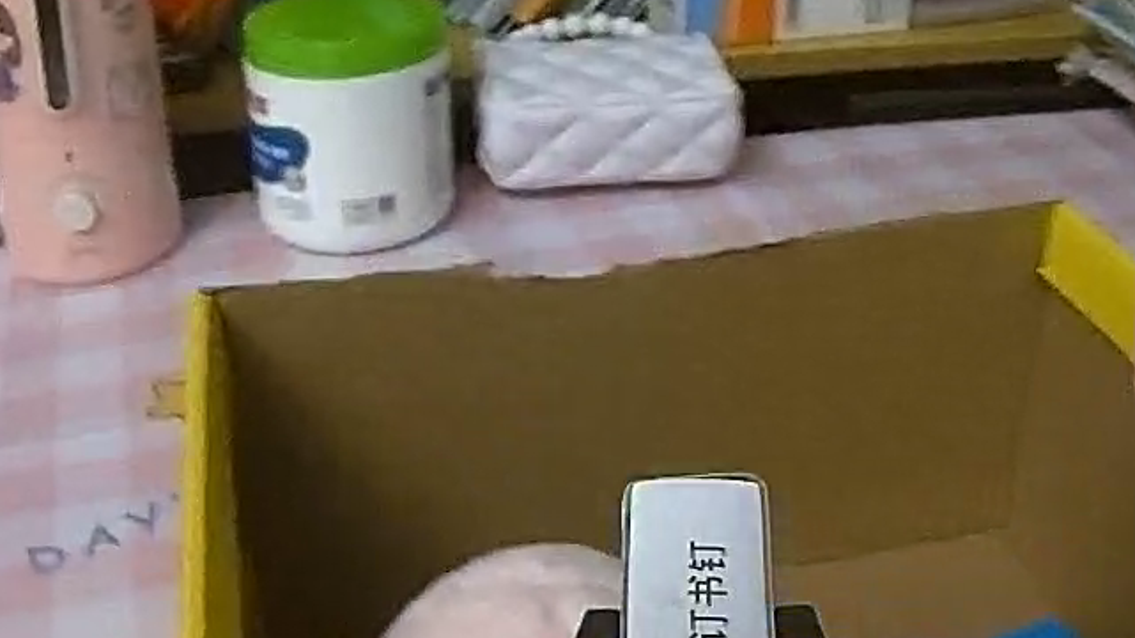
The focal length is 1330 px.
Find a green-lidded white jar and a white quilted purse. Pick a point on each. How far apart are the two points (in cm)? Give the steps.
Green-lidded white jar: pixel (347, 117), depth ≈ 54.7 cm
White quilted purse: pixel (611, 108), depth ≈ 62.2 cm
Gap across the image ≈ 10.9 cm
Depth gap = 62.2 − 54.7 = 7.5 cm
Total distance = √(gap across the image² + depth gap²) = √(10.9² + 7.5²) = 13.2 cm
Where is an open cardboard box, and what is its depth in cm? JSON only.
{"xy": [636, 376], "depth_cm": 35.6}
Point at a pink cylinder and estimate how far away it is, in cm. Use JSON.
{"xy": [69, 89], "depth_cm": 50.2}
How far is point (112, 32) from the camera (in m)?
0.51
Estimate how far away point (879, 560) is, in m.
0.41
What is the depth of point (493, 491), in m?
0.36
